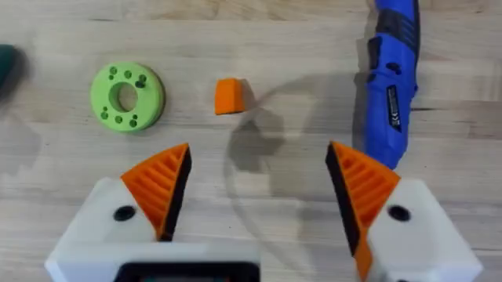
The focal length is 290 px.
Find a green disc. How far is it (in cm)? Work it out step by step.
Position in the image: (121, 74)
Edges: (90, 96), (163, 96)
Apparent span = 163 - 90 = 73 px
Actual span ≈ 9.2 cm
Distance = focal length * actual span / apparent span = 290 * 9.2 / 73 = 36.5 cm
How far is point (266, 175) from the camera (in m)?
0.373
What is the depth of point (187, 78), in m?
0.369
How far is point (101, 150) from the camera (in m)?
0.388
